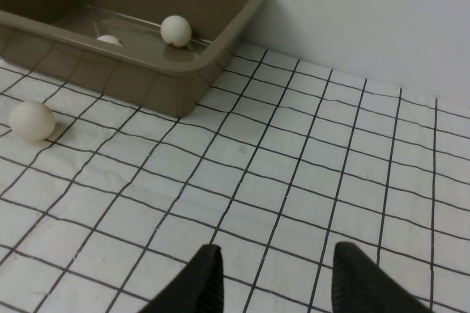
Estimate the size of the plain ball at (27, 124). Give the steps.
Real size ≈ 3.9 cm
Edge pixels: (17, 135), (46, 106)
Size in the image = √((46 − 17)² + (135 − 106)²) = 41 px
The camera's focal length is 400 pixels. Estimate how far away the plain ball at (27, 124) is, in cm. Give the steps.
Depth = focal length × real size ÷ size in the image = 400 × 3.9 ÷ 41 = 38.0 cm
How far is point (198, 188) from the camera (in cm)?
40.0
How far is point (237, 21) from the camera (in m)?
0.446
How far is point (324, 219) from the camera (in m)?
0.396
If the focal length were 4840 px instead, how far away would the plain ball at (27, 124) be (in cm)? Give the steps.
Depth = focal length × real size ÷ size in the image = 4840 × 3.9 ÷ 41 = 460.4 cm
